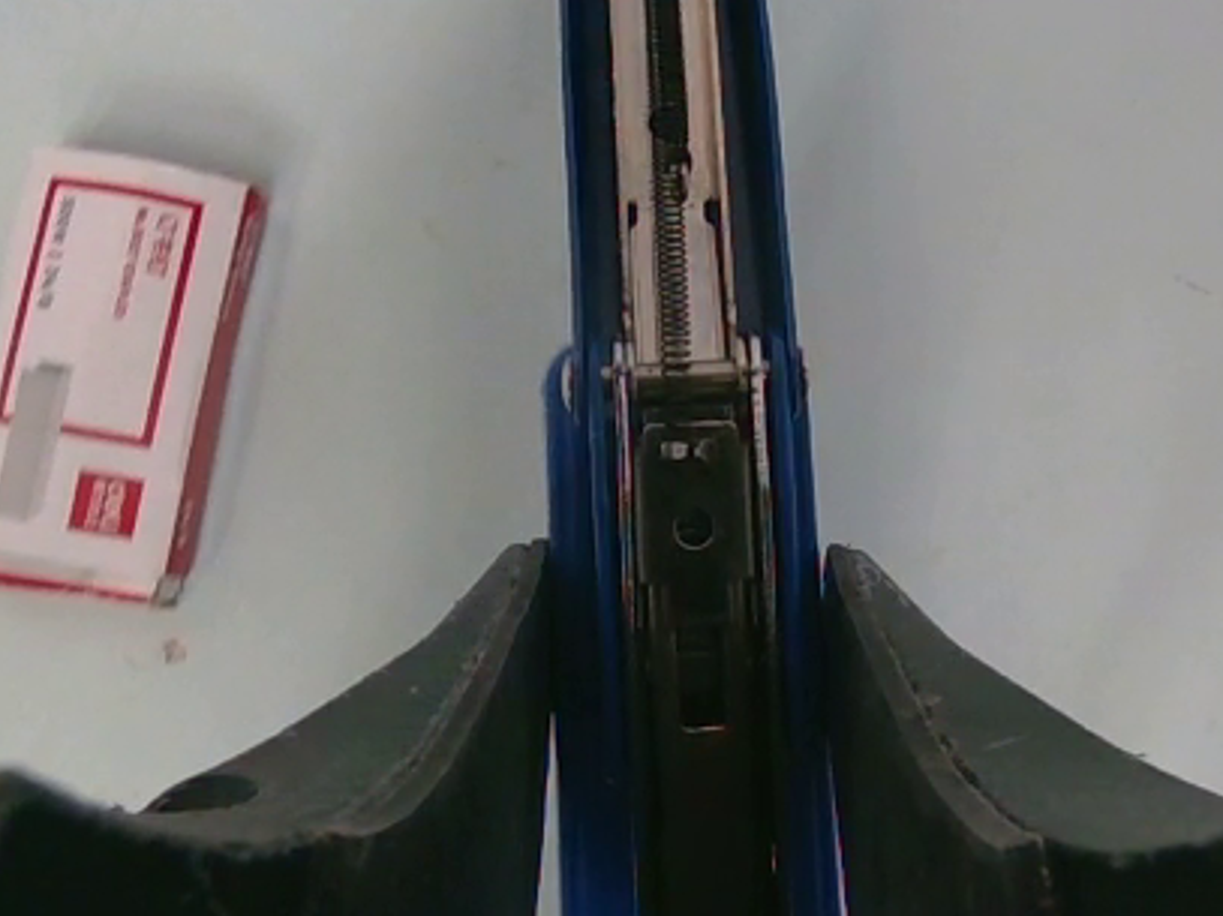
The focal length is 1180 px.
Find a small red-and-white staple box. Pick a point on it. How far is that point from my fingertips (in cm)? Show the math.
Where the fingertips would meet: pixel (692, 575), depth ≈ 14.9 cm
Small red-and-white staple box: pixel (130, 256), depth ≈ 19.4 cm
Ahead = object depth − fingertip depth = 19.4 − 14.9 = 4.5 cm
Right of the fingertips ≈ -9.4 cm
Down from the fingertips ≈ -4.8 cm
Distance = √(ahead² + right² + down²) = √(4.5² + (-9.4)² + (-4.8)²) = 11.5 cm
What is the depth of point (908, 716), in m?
0.09
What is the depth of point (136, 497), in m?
0.19
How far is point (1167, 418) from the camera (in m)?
0.21
